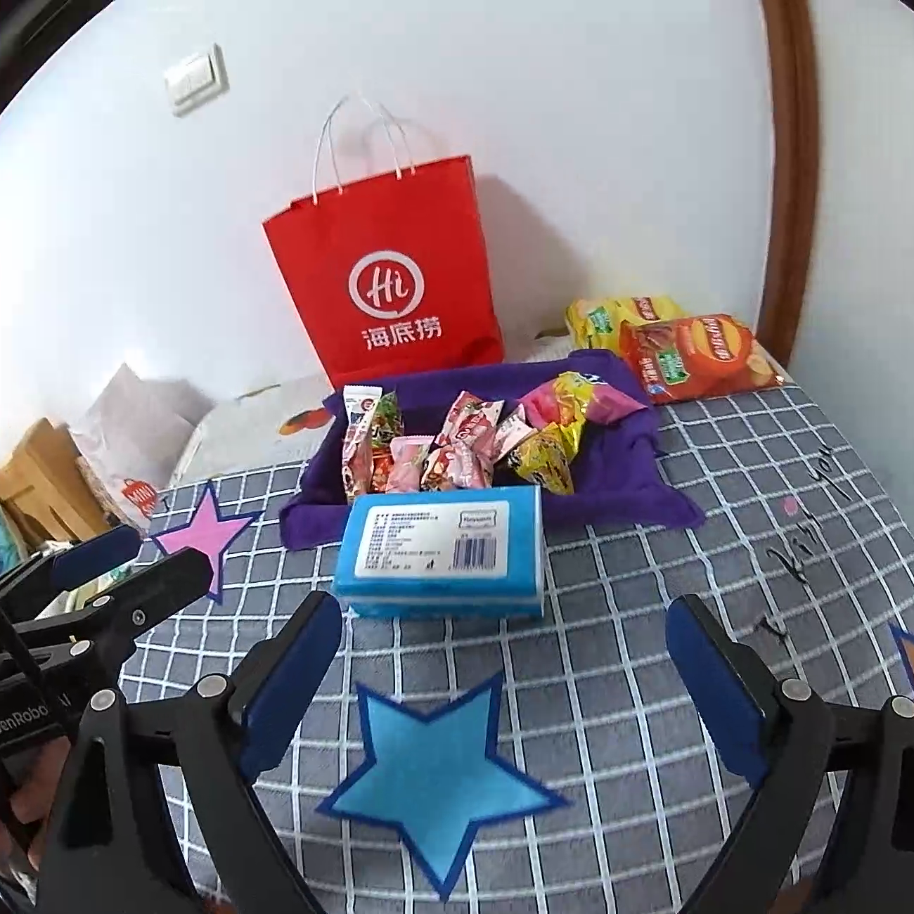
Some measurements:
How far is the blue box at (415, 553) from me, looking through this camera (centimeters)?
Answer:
~30.7cm
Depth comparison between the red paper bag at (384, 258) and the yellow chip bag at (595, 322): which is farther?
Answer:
the yellow chip bag
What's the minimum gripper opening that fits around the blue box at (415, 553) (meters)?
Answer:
~0.097m
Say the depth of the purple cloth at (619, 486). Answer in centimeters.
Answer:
~36.8cm
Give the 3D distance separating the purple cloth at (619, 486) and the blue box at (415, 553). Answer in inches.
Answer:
~7.1in
